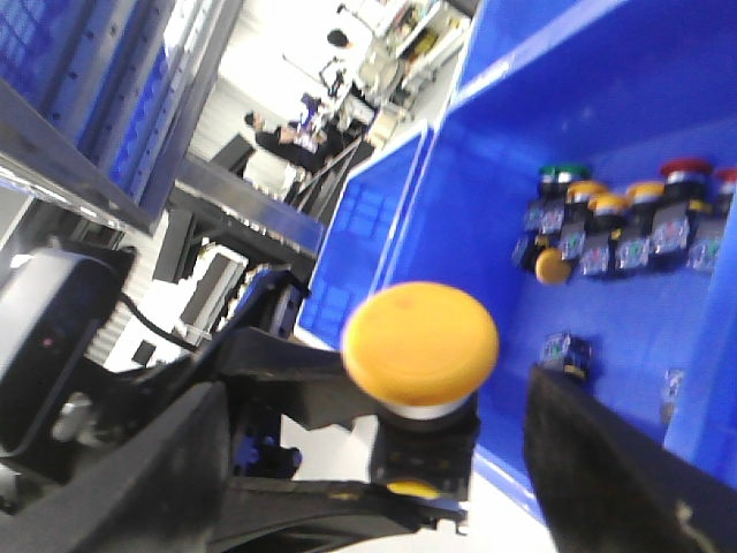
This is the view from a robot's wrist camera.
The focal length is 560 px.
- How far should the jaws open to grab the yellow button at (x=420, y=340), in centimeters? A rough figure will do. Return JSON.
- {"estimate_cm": 4}
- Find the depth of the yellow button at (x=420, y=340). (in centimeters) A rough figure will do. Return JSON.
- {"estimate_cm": 14}
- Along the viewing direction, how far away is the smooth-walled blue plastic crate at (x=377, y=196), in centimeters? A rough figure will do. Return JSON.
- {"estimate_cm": 111}
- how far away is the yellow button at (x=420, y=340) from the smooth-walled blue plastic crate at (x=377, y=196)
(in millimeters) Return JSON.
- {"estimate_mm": 979}
